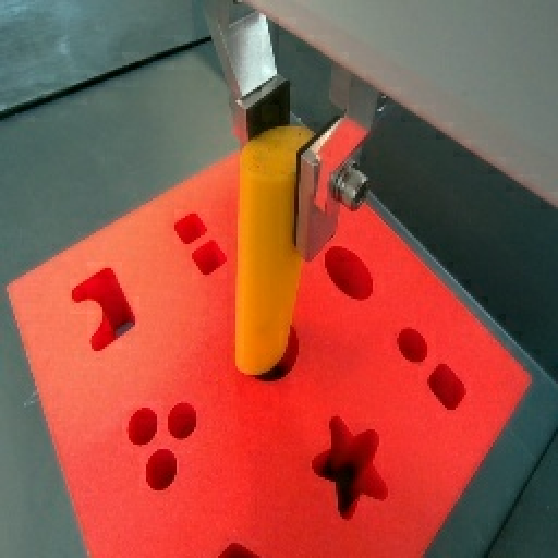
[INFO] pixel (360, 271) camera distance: 0.238m
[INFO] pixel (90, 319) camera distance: 0.201m
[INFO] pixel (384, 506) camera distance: 0.164m
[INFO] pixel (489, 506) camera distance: 0.214m
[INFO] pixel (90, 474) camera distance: 0.162m
